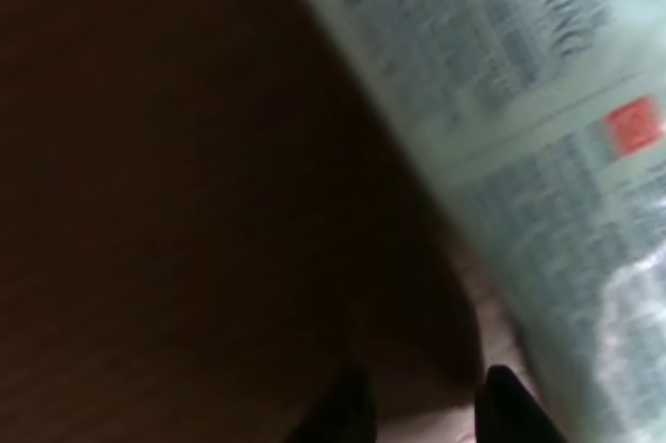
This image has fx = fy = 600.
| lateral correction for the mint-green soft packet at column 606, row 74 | Right |
